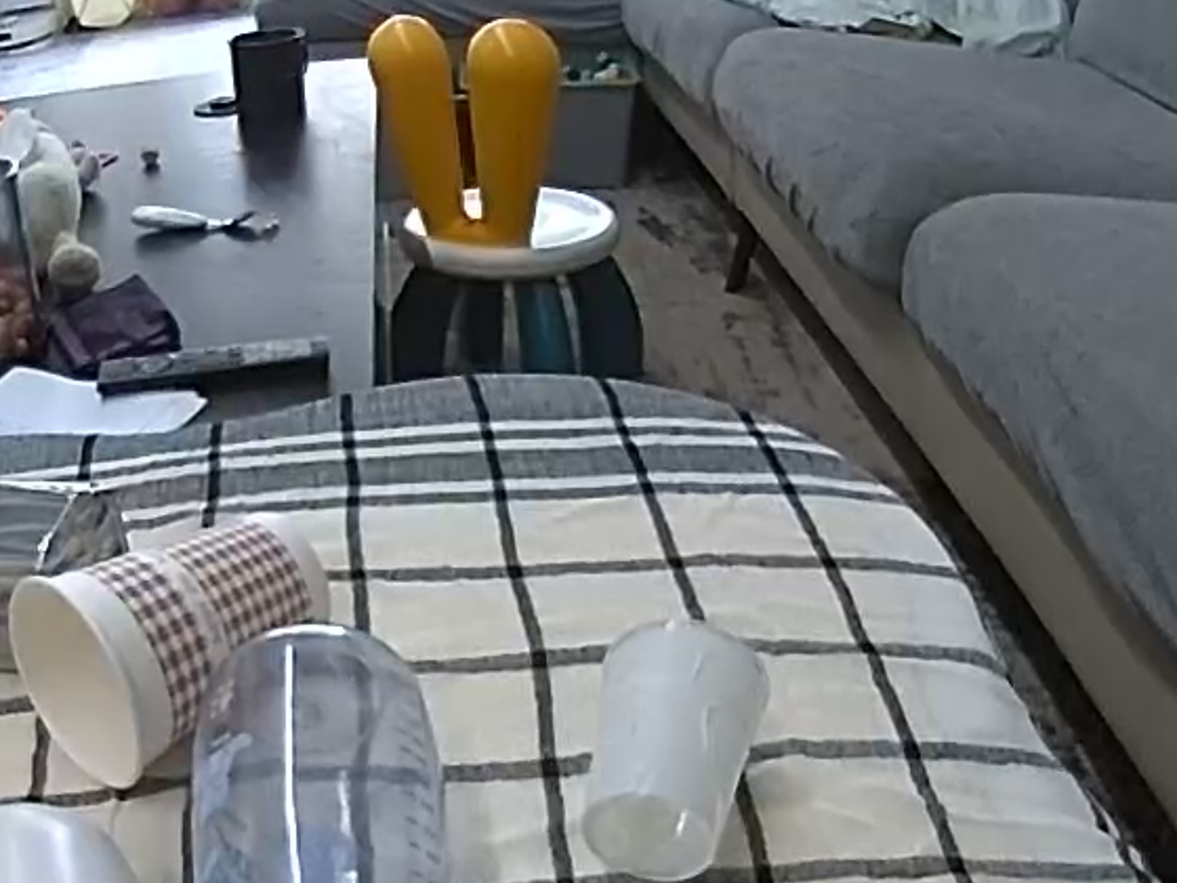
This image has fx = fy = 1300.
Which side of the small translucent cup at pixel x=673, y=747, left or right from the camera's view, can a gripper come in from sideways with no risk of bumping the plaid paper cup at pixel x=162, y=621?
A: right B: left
A
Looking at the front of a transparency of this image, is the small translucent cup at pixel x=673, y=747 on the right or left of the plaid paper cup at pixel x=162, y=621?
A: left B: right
B
